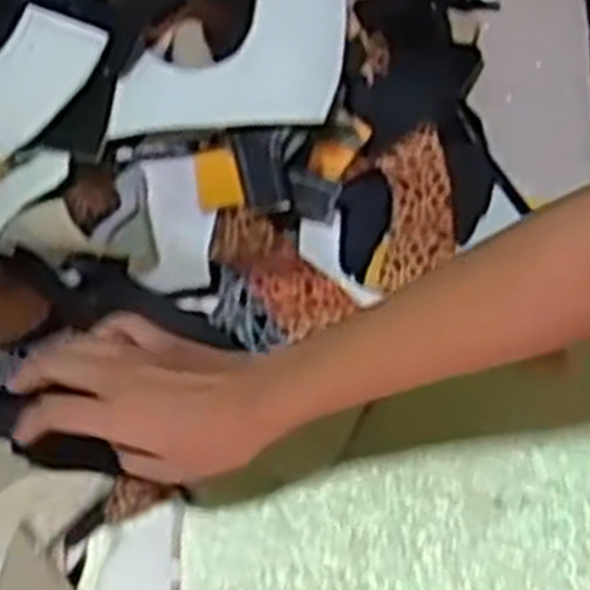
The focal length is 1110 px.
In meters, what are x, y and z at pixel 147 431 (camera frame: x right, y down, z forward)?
(-0.077, 0.073, 0.604)

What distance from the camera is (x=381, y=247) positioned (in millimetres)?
747

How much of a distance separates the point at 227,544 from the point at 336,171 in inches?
9.96

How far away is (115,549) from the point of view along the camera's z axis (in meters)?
0.710

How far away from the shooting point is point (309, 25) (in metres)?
0.694

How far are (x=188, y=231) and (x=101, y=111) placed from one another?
0.292 feet

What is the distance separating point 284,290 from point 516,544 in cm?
21.6

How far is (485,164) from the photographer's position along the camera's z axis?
2.437 feet

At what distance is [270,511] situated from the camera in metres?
0.704

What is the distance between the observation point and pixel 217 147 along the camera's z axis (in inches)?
27.87

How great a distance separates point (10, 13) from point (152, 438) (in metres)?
0.304

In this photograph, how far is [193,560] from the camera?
2.296 feet

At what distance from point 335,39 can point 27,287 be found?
0.244 meters

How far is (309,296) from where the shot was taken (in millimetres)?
710

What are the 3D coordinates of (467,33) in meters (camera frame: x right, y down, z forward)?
(0.124, -0.188, 0.788)

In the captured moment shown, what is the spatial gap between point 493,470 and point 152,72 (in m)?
0.324

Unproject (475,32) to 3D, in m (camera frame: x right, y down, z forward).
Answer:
(0.131, -0.190, 0.790)

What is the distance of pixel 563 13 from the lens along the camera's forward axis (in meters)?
0.789
